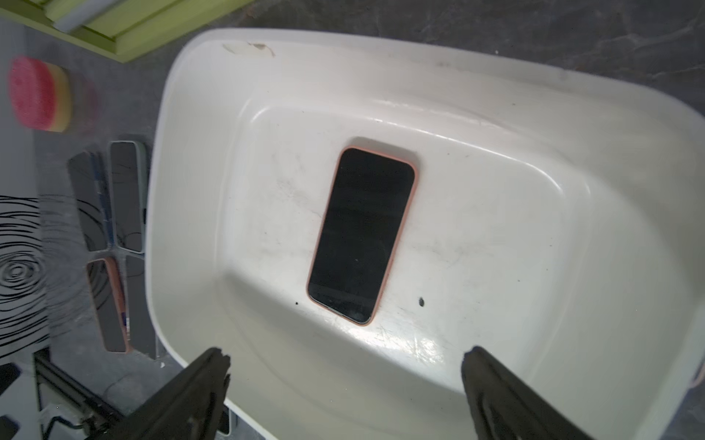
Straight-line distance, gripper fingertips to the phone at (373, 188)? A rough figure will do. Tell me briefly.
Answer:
The straight-line distance between the gripper tips and the phone at (373, 188) is 6in.
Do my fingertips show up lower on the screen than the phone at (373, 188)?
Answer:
Yes.
